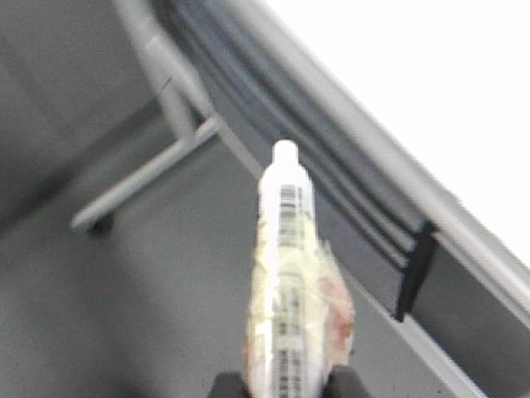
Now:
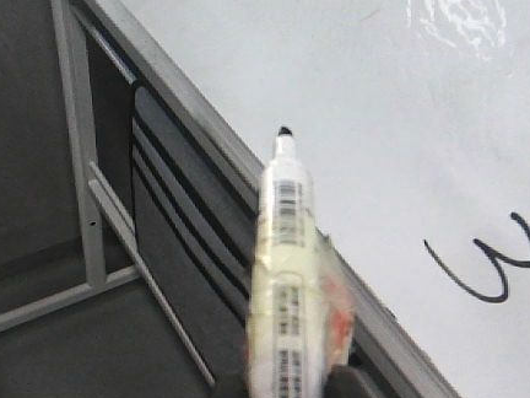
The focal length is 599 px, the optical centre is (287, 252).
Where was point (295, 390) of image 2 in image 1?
moved
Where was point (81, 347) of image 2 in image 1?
[191, 204]
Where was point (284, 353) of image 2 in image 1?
moved
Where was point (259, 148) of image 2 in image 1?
[279, 14]
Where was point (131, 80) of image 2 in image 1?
out of view
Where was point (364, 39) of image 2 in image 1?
out of view
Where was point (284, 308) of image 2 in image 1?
moved
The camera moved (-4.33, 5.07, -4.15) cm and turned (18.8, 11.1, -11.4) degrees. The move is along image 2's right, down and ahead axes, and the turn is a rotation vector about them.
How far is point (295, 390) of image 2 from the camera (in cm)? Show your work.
In image 1: it moved, so can't triangulate
Estimated depth ≈ 10.3 cm
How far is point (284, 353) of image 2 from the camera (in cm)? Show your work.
In image 1: it moved, so can't triangulate
Estimated depth ≈ 10.8 cm
